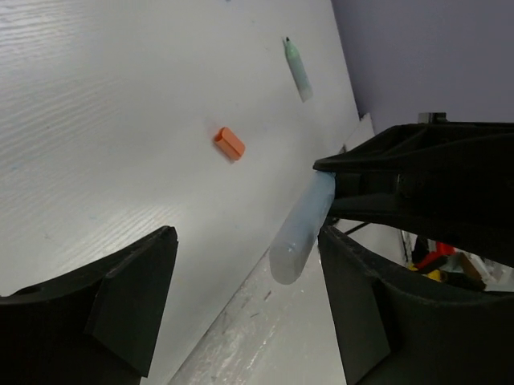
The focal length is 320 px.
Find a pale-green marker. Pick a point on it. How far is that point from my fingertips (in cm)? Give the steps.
Where the fingertips would meet: pixel (246, 231), depth ≈ 14.9 cm
Pale-green marker: pixel (293, 58), depth ≈ 50.3 cm
Forward = object depth - fingertip depth = 50.3 - 14.9 = 35.4 cm
Right of the fingertips ≈ 6.1 cm
Down from the fingertips ≈ -24.0 cm
Distance = √(forward² + right² + down²) = √(35.4² + 6.1² + (-24.0)²) = 43.2 cm
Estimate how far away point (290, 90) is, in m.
0.510
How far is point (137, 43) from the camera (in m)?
0.294
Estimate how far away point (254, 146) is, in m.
0.432
